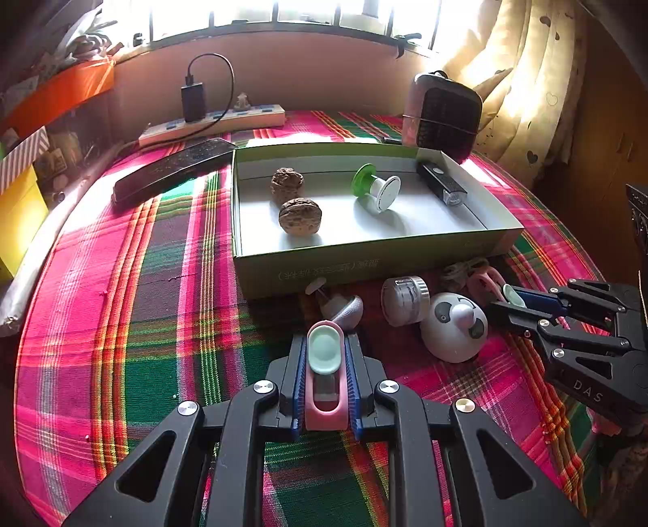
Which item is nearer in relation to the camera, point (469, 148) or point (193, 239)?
point (193, 239)

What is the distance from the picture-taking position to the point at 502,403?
0.357 feet

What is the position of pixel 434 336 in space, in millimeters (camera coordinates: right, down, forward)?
(61, 34, 127)

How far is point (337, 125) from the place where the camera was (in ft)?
1.272

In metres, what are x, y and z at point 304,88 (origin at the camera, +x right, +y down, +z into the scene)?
(-0.043, -0.421, 0.448)

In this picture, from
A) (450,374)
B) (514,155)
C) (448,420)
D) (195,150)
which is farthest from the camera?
(514,155)

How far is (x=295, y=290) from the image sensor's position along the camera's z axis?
5.66 inches

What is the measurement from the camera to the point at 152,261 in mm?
154

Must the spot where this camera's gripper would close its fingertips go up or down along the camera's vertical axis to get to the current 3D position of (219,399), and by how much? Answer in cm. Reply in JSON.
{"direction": "down", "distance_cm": 2.6}

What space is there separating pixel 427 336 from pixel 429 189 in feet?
0.620

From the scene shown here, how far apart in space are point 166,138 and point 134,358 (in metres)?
0.361

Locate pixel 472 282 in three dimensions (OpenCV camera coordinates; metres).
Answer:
(0.107, 0.005, 0.158)

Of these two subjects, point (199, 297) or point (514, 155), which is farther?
point (514, 155)

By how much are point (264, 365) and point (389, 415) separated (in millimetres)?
73

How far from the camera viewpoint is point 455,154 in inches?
11.75

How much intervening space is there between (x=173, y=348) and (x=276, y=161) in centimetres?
18.6

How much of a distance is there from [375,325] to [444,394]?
57 millimetres

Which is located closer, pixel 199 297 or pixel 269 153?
pixel 199 297

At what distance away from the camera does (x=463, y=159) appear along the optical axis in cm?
30.3

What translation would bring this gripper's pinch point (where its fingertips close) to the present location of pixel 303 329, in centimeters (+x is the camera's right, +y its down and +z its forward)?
(-1.1, -0.5, 0.4)

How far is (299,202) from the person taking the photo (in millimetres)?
167

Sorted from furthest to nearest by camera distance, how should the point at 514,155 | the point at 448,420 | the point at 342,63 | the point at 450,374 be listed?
the point at 514,155 → the point at 342,63 → the point at 450,374 → the point at 448,420

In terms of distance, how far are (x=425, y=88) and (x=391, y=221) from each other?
0.215 metres

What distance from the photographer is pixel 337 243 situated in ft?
0.409

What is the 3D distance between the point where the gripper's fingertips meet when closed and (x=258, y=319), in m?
0.038

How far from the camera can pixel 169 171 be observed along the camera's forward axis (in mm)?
220

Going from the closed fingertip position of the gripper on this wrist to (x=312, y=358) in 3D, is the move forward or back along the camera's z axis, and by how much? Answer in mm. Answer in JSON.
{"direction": "back", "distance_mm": 30}
